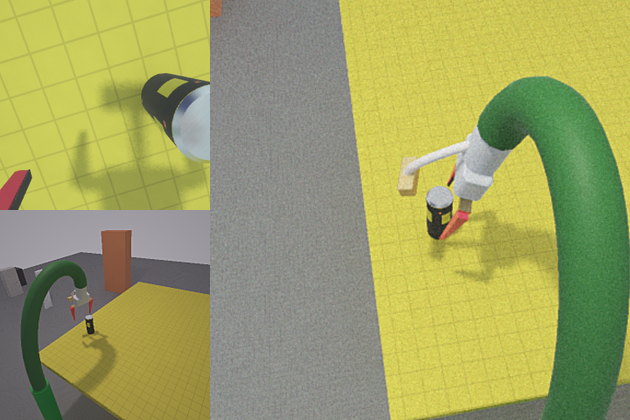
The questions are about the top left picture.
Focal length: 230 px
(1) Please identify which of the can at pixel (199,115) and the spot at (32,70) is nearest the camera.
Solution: the can at pixel (199,115)
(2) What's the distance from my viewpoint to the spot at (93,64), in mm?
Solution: 266 mm
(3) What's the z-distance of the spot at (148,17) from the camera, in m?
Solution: 0.257 m
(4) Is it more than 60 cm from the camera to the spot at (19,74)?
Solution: no
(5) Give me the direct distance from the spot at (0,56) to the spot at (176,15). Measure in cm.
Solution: 19.8 cm
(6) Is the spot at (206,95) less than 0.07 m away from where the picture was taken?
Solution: no
